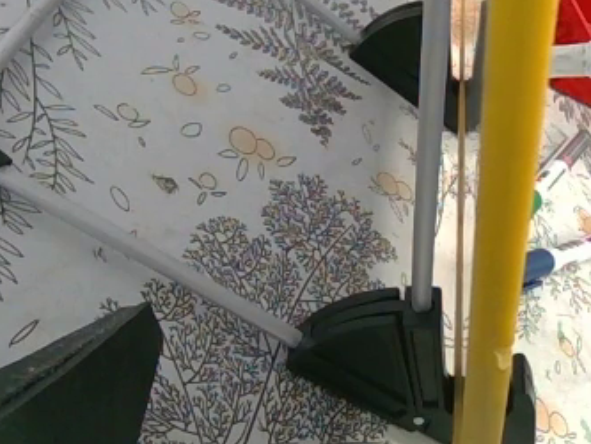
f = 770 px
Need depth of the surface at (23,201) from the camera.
7.2 in.
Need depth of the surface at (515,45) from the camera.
2.7 in.
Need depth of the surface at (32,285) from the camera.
6.7 in.
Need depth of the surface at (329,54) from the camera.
11.6 in.
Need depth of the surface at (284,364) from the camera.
7.8 in.
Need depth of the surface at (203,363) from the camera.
7.3 in.
